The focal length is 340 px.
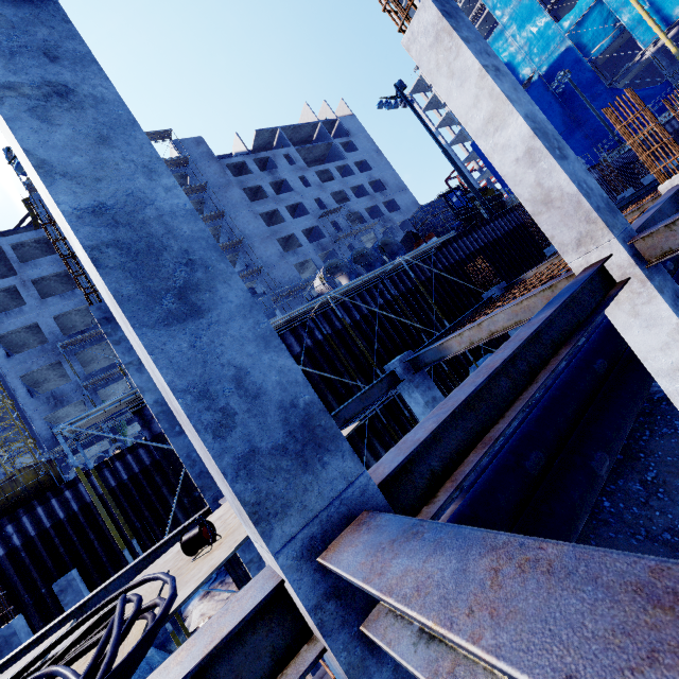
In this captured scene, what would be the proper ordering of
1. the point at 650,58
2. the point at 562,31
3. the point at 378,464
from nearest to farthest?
the point at 378,464
the point at 650,58
the point at 562,31

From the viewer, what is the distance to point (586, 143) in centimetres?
4434

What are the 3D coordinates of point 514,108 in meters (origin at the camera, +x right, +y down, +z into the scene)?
(2.21, -2.93, 4.30)

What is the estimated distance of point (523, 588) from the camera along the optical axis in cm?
79

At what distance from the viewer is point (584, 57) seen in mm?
41031

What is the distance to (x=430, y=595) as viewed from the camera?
0.95 meters

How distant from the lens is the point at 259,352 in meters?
1.83

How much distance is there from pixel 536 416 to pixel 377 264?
38.0ft

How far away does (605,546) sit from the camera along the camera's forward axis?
5762 mm

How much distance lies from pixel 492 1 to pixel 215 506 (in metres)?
65.5

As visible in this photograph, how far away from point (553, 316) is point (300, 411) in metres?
3.01

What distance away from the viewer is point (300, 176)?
1907 inches

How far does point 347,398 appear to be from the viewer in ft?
40.7

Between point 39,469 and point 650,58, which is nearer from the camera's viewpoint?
point 39,469

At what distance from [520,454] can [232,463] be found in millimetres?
5415

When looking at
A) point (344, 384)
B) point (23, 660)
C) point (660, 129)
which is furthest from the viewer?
point (344, 384)

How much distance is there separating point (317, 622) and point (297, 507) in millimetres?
471

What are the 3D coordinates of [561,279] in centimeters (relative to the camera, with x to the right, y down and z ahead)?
(322, -87, 492)

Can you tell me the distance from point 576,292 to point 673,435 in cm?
517

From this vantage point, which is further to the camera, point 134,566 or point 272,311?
point 272,311

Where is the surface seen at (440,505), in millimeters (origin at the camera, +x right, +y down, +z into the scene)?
(619, 1014, 2074)

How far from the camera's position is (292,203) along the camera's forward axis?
45.8 metres

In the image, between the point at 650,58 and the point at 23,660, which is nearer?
the point at 23,660
